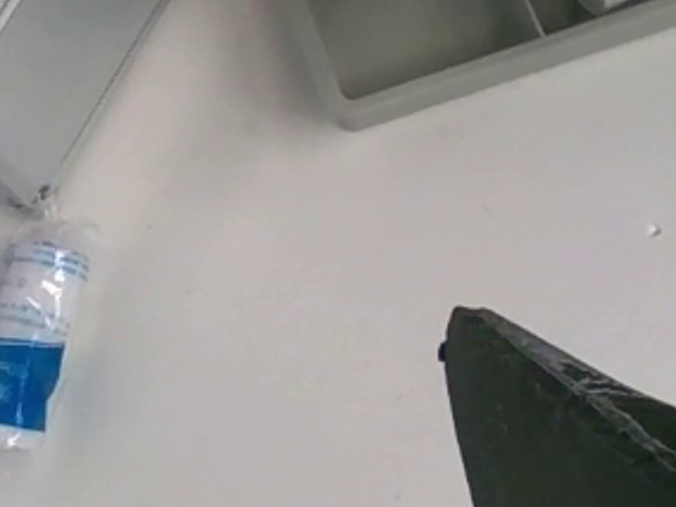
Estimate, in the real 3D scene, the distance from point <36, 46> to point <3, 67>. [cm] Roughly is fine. 2
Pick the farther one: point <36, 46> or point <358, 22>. point <358, 22>
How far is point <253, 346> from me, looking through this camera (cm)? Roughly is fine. 42
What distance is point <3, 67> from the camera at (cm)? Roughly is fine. 35
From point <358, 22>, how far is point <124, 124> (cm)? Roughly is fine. 11
